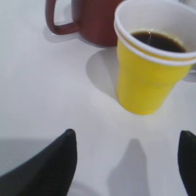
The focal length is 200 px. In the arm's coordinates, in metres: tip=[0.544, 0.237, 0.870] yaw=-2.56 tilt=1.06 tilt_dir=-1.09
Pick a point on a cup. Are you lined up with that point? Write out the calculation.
Cup: at (147, 85)
Where the gripper would land if lowered straight down: (116, 173)
Error right in the image ≈ 0.017 m
Error up in the image ≈ 0.053 m
Image right, in the arm's axes = (cos(yaw), sin(yaw)) = (cos(-2.56), sin(-2.56)) = (-0.836, -0.549)
Image up, in the arm's axes = (-sin(yaw), cos(yaw)) = (0.549, -0.836)
Move = error right · image right + error up · image up = 0.017 · (-0.836, -0.549) + 0.053 · (0.549, -0.836) = (0.015, -0.054) m
Goal = tip + move = (0.544, 0.237) + (0.015, -0.054) = (0.559, 0.183) m
Length of the move = √(0.015² + (-0.054)²) = 0.056 m
Lined up (within 0.02 m)? 0.056 ≥ 0.02, so no
